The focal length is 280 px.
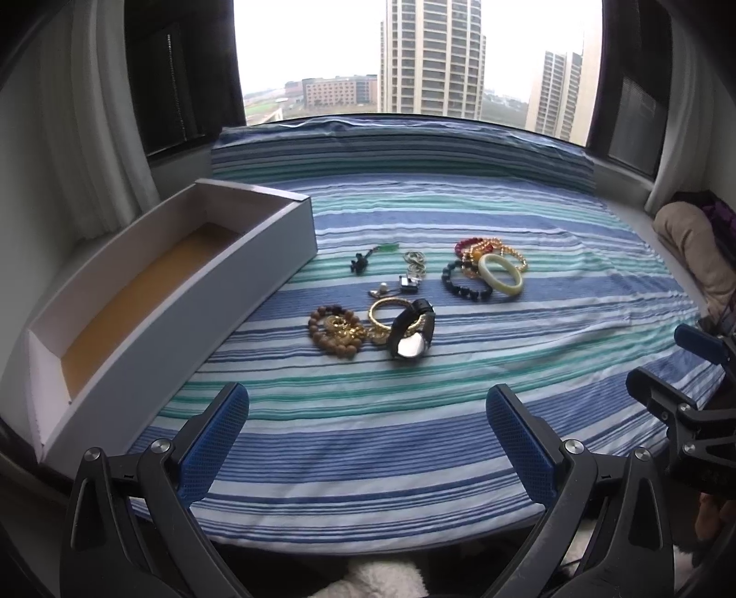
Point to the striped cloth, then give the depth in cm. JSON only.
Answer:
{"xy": [368, 414], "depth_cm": 27.1}

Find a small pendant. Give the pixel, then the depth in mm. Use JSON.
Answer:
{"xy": [359, 263], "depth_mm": 416}

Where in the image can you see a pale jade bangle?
(500,274)

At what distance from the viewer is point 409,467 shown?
23.2 centimetres

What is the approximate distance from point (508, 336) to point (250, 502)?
1.141ft

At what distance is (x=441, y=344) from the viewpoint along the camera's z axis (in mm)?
327

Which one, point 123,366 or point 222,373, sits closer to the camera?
point 123,366

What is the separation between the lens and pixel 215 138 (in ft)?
2.281

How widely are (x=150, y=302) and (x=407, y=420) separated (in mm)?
433

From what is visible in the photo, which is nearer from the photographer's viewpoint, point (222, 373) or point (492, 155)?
point (222, 373)

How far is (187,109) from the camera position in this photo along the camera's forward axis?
1.986 ft

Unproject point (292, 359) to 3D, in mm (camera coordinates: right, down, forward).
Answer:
(-83, 62, 316)

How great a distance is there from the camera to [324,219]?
20.57 inches

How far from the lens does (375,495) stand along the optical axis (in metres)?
0.214

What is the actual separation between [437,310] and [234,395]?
12.08 inches

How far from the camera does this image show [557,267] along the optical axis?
0.425 metres

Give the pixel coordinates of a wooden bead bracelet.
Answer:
(335,330)

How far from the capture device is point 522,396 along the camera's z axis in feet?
0.895

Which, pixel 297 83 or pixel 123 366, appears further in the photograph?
pixel 297 83

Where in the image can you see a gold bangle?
(391, 313)

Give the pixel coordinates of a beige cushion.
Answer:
(690,258)

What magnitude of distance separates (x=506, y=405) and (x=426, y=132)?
0.735 metres

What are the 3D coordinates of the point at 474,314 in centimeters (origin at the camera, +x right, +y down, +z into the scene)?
(14.6, 1.2, 35.9)
